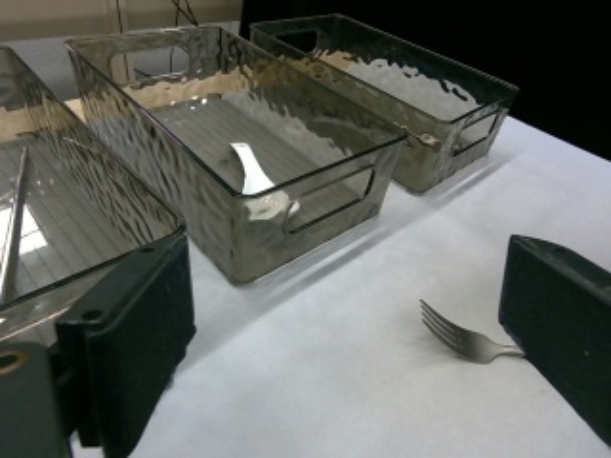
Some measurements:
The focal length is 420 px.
Where along the depth axis is the surface at column 388, row 44, counting from the camera? Measure in centimeters. Number only.
51.0
Is the surface at column 377, row 107 more than 16 cm from where the picture was taken?
yes
So how far is the surface at column 388, row 44 from the surface at column 377, row 107? Measure in centimeters. Number only.
18.5
What's the distance from my viewpoint to the surface at column 548, row 180? Measure in centimeters. Number only.
43.9
Report the point-to-point distance between the surface at column 73, row 270 and the surface at column 455, row 243. Measure in centimeters. Number only.
28.1
Is the surface at column 73, row 270 more than 40 cm from where the picture was taken?
no
